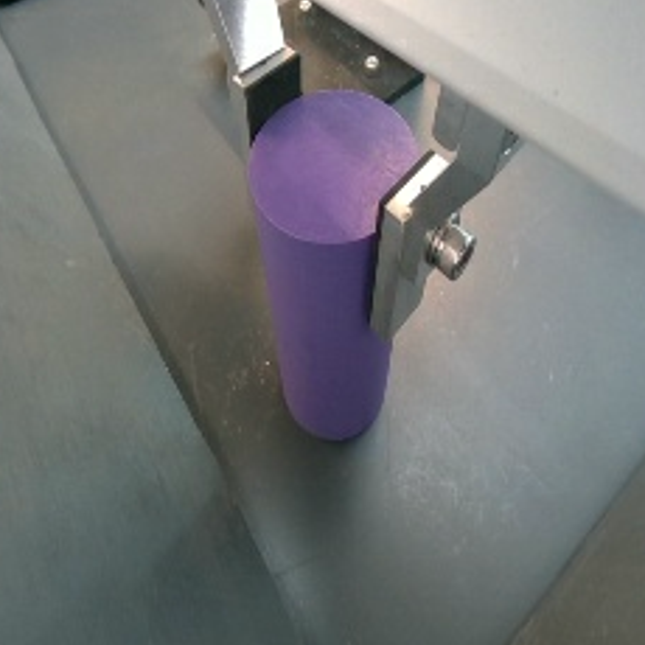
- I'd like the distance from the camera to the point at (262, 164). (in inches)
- Roughly 5.0in.
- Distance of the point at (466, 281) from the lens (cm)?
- Approximately 23.3cm.
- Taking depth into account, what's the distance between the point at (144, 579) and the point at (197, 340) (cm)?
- Roughly 10.3cm in a straight line.
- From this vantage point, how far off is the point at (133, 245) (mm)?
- 250mm from the camera.
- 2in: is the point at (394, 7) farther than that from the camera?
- yes
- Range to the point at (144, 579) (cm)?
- Somewhere near 13.4cm.
